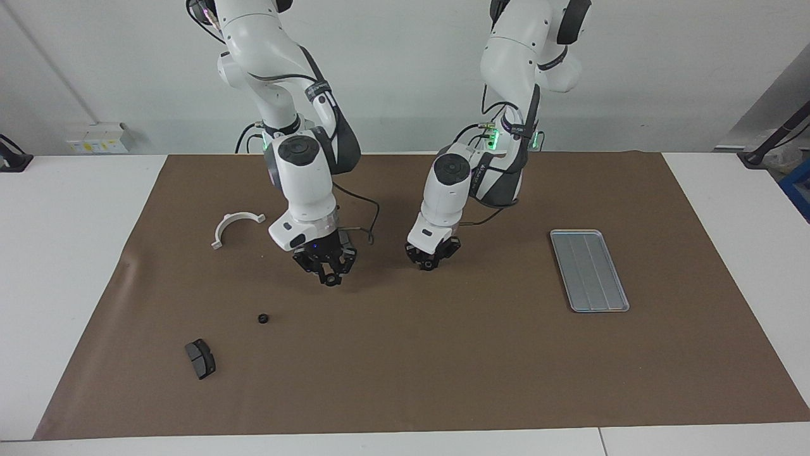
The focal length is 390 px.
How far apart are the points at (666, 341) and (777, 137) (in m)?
0.812
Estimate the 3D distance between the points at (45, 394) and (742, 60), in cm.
268.4
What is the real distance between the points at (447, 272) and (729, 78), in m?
1.829
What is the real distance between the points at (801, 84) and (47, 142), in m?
3.981
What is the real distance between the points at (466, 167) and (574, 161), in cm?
66.3
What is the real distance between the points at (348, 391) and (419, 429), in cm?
16.5
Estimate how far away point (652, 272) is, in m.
1.005
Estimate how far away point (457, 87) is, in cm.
178.3
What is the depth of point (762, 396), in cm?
83.7
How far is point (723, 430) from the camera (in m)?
0.797
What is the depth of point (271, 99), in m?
1.178
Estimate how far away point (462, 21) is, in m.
1.550
